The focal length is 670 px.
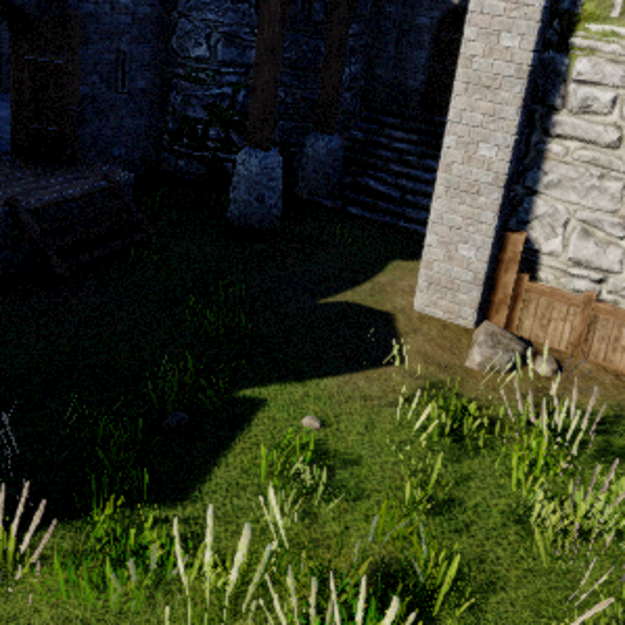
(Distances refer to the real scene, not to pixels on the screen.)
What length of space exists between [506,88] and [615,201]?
2153 mm

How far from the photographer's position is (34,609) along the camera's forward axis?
17.8 ft

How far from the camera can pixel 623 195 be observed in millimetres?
8647

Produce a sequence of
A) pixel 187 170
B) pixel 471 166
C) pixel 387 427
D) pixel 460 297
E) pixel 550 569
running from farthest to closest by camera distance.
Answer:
pixel 187 170, pixel 460 297, pixel 471 166, pixel 387 427, pixel 550 569

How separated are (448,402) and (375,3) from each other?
10828mm

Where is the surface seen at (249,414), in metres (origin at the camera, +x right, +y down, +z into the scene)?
(-0.65, 1.01, 7.61)

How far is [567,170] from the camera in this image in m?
8.87

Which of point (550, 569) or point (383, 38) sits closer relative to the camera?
point (550, 569)

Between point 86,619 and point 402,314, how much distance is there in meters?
5.92

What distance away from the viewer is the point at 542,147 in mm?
8905

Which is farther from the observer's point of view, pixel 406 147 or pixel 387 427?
pixel 406 147

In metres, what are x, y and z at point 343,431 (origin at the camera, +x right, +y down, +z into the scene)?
(0.36, 1.19, 7.54)

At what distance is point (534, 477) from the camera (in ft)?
23.7

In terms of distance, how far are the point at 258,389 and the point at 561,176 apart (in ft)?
16.3

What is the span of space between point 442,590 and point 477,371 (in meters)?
3.73

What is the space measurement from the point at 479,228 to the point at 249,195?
4.48 m

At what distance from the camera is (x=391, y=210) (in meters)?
13.8

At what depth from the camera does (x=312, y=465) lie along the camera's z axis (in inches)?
277

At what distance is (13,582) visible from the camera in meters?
5.60

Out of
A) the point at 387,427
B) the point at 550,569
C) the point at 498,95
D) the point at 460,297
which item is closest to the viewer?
the point at 550,569

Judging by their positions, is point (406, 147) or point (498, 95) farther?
point (406, 147)

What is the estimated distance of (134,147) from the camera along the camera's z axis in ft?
45.6

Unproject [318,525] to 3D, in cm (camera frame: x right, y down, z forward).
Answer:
(8, 178, 637)
